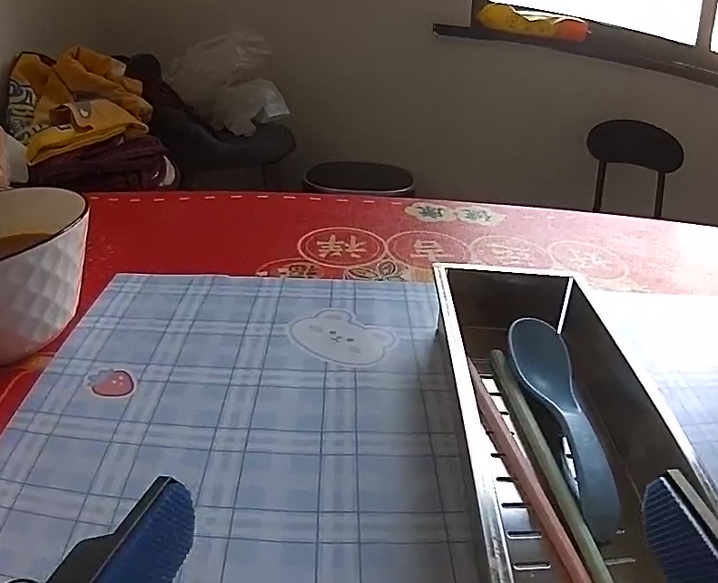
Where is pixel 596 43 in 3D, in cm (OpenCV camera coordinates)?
(54.9, -59.9, 115.1)

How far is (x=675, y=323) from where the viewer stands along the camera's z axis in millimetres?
369

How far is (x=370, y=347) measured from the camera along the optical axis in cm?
32.6

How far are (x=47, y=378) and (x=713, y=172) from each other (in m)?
1.560

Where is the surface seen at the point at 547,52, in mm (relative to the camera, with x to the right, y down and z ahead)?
(425, -563, 1164)

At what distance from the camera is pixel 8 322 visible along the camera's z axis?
0.886 feet

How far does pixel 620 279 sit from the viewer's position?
433 mm

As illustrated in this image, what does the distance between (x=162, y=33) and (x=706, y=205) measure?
4.801ft

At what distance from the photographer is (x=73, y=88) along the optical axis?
0.804 metres

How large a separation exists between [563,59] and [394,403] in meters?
1.169

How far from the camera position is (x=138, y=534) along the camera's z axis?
87 mm

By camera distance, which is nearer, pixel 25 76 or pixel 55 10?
pixel 25 76

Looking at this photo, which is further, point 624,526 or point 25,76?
point 25,76

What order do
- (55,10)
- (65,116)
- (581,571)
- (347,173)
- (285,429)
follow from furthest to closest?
(347,173) > (55,10) > (65,116) > (285,429) > (581,571)

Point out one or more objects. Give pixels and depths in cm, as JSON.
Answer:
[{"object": "checked mat", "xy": [282, 441], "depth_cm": 25.2}, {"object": "red table", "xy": [690, 246], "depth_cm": 52.8}]

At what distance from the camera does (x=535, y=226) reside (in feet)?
1.768

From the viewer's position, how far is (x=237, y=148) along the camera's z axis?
3.183 feet

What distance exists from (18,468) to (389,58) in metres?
1.153
